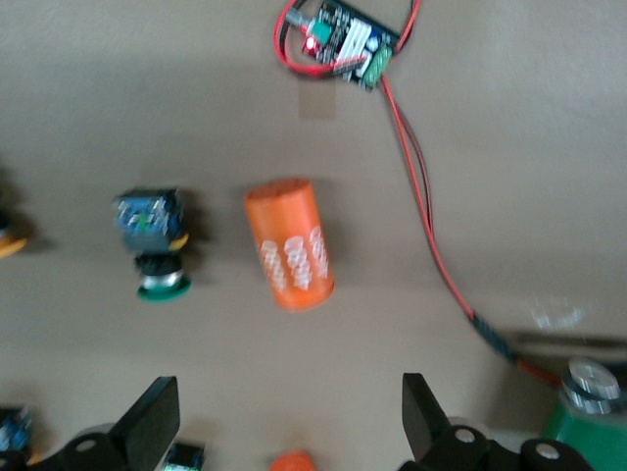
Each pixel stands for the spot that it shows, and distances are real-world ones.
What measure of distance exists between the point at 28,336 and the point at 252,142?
0.273 metres

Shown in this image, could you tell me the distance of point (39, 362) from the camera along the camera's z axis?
13.69 inches

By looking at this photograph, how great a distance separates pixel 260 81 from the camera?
0.240 meters

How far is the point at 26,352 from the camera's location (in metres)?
0.343

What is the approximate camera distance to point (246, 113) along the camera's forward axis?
248 millimetres

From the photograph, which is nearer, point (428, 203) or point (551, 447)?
point (551, 447)

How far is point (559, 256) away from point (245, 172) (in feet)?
0.776

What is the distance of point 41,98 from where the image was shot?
0.250 metres

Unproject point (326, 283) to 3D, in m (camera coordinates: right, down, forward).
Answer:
(0.007, 0.030, 0.261)

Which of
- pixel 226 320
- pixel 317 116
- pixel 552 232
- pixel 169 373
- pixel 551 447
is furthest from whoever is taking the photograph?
pixel 169 373

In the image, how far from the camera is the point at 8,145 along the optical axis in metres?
0.265

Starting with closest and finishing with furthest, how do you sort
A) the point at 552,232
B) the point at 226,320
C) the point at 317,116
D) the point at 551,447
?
the point at 551,447, the point at 317,116, the point at 552,232, the point at 226,320

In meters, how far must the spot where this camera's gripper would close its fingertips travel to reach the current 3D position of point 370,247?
0.141

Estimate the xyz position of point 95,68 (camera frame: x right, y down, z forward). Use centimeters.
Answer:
(-14.2, -11.0, 24.1)

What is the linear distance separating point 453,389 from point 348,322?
0.116 metres

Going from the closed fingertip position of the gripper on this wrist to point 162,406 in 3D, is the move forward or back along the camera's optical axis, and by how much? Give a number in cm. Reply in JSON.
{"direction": "back", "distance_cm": 3.0}

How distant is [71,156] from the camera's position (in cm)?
26.6

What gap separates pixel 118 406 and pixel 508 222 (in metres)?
0.386

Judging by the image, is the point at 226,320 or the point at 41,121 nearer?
the point at 41,121

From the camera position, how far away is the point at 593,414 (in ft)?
0.825

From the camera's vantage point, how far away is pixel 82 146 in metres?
0.263

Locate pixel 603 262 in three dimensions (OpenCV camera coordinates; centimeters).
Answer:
(21.2, 1.7, 27.7)

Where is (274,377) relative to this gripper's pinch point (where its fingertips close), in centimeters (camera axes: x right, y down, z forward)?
(-2.7, 6.1, 17.6)

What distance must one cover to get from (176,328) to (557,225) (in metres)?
0.308

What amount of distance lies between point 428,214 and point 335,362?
152 mm

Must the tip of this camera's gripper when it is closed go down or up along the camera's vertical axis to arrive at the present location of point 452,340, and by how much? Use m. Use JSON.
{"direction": "down", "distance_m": 0.021}
